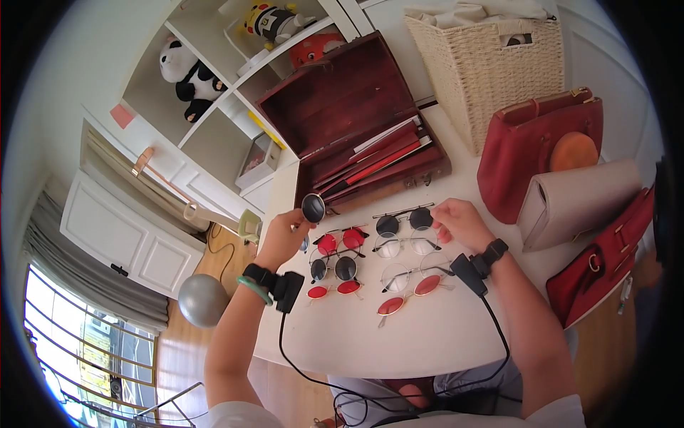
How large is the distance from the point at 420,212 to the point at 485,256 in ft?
0.56

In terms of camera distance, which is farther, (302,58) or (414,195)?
(302,58)

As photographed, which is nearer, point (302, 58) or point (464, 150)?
point (464, 150)

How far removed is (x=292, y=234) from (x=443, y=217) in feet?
0.81

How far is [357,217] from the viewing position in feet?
1.55

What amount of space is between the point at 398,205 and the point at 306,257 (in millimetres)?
230

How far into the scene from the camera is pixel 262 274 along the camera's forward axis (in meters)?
0.31

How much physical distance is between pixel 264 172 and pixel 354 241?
0.50m

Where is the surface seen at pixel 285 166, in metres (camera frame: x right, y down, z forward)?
(-0.180, -0.165, 0.761)

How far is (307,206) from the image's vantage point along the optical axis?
1.297 ft

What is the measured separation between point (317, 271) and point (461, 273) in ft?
0.99

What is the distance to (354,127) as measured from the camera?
59.9cm

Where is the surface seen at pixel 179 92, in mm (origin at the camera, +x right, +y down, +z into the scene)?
(-548, -421, 540)

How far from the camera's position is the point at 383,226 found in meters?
0.43

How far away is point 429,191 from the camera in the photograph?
421 mm

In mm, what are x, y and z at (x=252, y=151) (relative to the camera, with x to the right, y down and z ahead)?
(-383, -278, 935)

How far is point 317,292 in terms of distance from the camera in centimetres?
43.1

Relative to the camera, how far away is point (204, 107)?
590mm

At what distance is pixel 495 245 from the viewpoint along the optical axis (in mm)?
245

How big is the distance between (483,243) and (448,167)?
0.17m
